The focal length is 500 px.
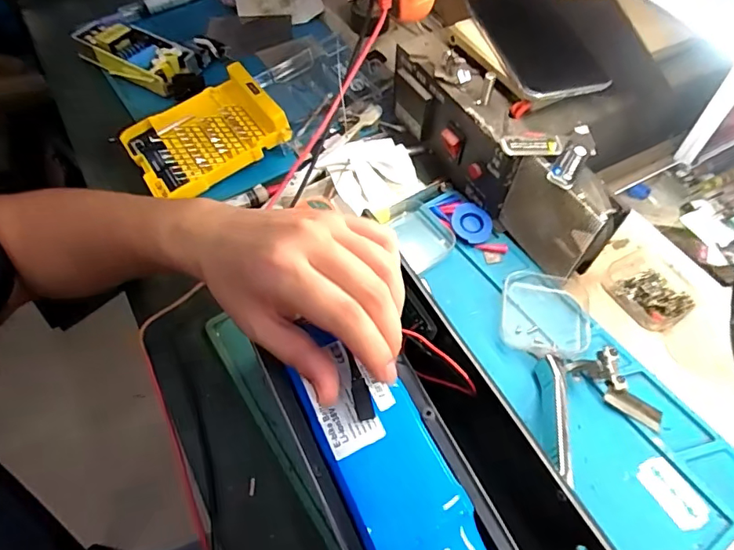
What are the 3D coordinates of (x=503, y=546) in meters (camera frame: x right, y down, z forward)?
(0.069, 0.138, 0.253)

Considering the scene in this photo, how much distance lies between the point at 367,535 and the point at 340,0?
579 millimetres

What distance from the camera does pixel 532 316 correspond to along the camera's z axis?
381 millimetres

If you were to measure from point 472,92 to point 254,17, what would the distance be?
34.8cm

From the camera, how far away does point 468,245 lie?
16.35 inches

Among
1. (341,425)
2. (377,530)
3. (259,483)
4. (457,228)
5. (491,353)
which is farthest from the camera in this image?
(457,228)

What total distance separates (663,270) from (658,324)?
55 millimetres

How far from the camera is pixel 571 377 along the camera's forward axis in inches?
13.82

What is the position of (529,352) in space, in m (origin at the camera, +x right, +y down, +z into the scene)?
(0.119, 0.056, 0.365)

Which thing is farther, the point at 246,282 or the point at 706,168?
the point at 706,168

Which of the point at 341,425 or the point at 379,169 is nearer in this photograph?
the point at 341,425

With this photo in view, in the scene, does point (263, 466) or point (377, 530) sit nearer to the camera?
point (377, 530)

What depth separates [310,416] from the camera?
11.03 inches

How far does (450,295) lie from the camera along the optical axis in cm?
39.5

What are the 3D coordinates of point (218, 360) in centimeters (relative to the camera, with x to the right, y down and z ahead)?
(-10.7, 6.2, 36.1)

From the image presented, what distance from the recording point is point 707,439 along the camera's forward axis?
330mm

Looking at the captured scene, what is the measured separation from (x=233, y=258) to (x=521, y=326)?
221mm

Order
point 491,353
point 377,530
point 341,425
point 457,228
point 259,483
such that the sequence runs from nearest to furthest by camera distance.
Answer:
point 377,530 → point 341,425 → point 259,483 → point 491,353 → point 457,228

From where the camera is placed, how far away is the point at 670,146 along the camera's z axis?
0.484 metres

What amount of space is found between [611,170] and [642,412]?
230 millimetres

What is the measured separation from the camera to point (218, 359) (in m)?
0.361

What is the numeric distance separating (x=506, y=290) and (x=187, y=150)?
304 mm

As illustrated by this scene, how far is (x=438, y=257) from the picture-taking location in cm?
41.4
